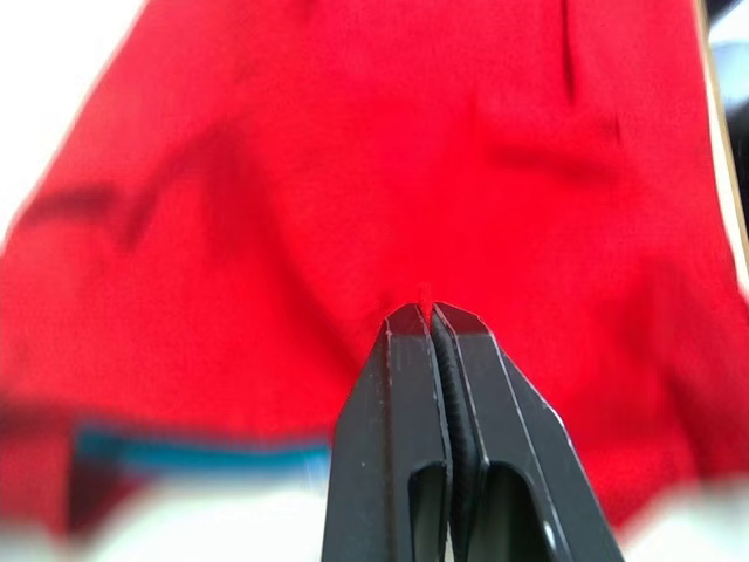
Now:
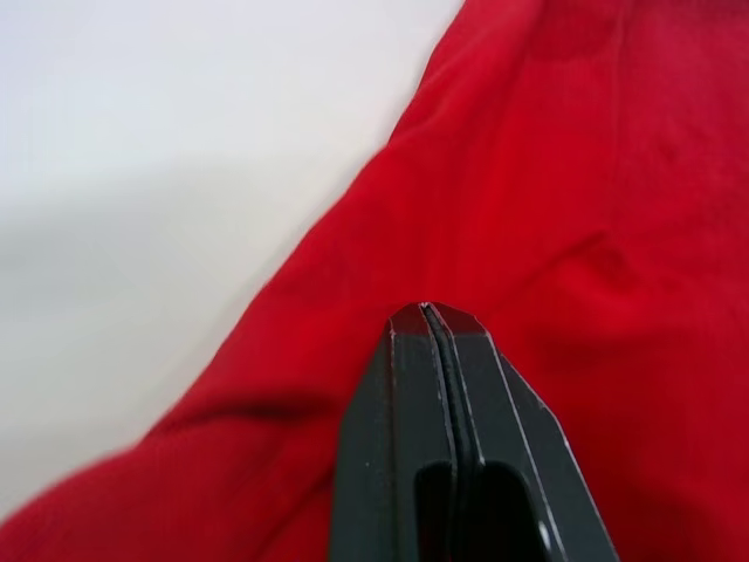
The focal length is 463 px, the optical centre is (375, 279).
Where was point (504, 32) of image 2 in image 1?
out of view
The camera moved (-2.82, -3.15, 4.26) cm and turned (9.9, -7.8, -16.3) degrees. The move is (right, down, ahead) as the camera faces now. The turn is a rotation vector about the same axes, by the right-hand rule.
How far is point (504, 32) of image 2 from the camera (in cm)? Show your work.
Same point in image 1: out of view, so can't triangulate
Estimated depth: about 13.6 cm
